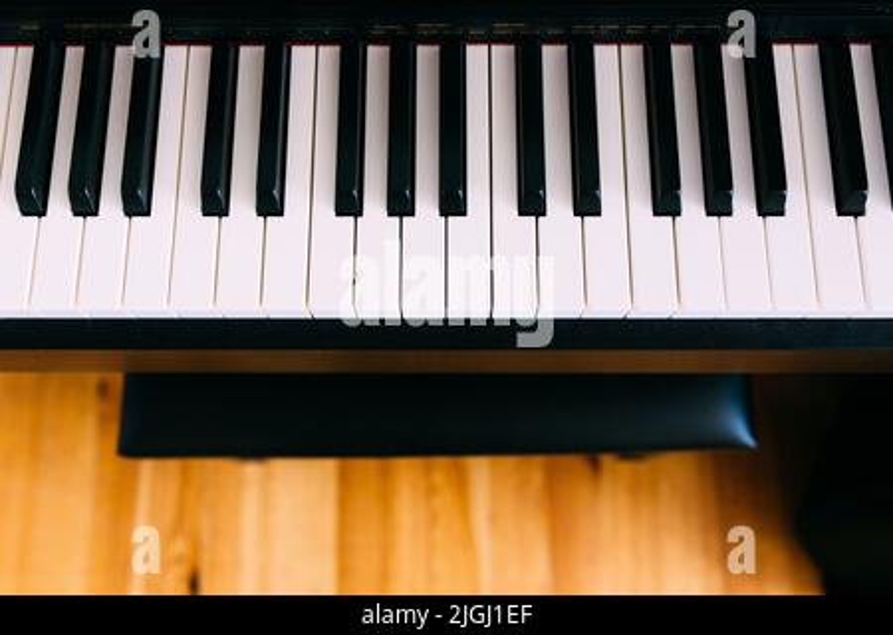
The vector from the white key at (x=507, y=201) to the black key at (x=584, y=129) has a length of 5.6 centimetres.
Taking the black key at (x=584, y=129) and the white key at (x=507, y=201) at their real sizes, the bigger is the white key.
In this image, the depth of the black key at (x=584, y=129) is roughly 77.7 centimetres.
